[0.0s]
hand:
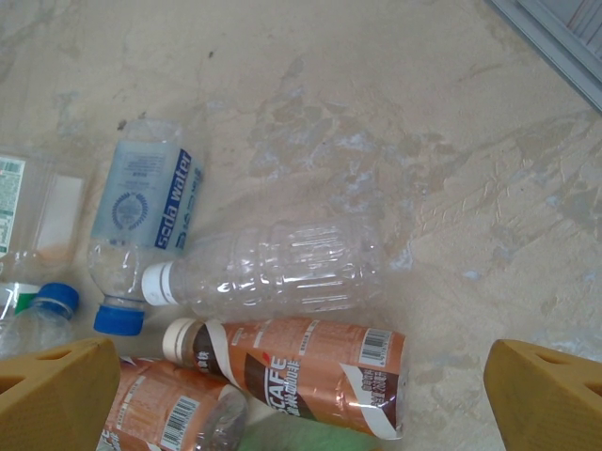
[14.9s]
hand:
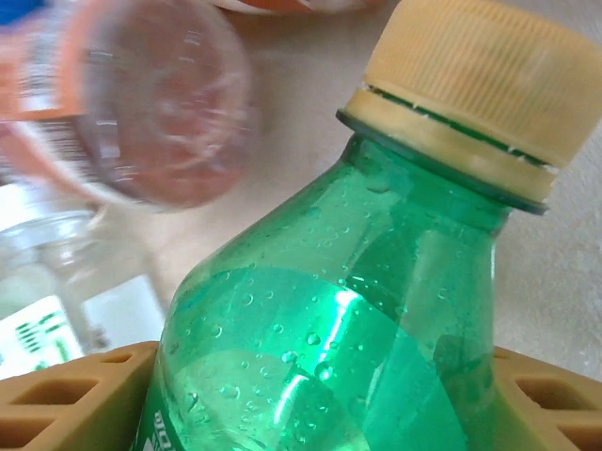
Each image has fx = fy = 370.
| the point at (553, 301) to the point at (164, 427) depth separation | 0.038 m |
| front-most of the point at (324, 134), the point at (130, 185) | the point at (130, 185) |
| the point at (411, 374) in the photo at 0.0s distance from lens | 0.245 m |
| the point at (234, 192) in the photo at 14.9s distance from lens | 0.139 m |
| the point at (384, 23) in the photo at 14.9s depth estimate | 0.108 m |
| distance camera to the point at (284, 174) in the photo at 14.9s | 0.130 m |
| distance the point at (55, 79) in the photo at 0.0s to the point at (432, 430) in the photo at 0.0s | 0.475 m |
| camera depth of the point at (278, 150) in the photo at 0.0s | 0.310 m |
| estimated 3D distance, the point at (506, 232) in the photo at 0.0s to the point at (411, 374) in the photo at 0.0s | 0.117 m |
